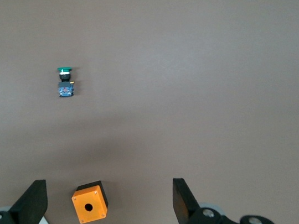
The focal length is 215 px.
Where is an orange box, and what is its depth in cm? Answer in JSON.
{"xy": [90, 201], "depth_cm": 56.2}
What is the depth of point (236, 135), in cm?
58.9
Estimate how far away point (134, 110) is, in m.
0.599
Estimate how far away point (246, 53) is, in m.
0.569
